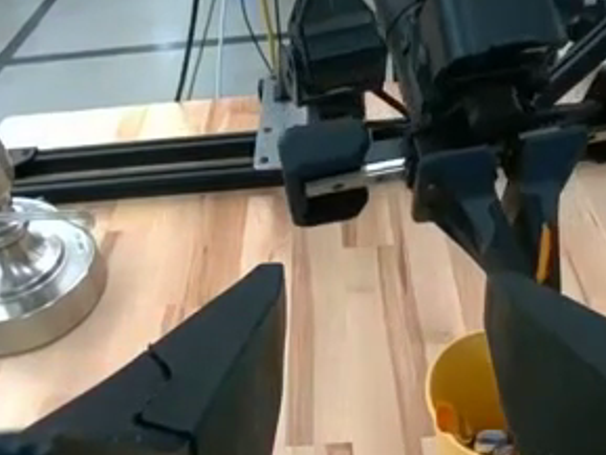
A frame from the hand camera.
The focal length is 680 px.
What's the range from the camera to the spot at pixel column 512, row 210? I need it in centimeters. Depth: 29.9 cm.
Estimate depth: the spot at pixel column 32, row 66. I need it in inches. 111.6 in or so.
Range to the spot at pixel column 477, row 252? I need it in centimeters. I'd say 29.7 cm.
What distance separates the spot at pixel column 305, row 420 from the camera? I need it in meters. That's 0.463 m.
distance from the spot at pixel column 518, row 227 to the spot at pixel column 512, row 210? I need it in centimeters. roughly 0.9 cm
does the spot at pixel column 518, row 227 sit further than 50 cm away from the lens No
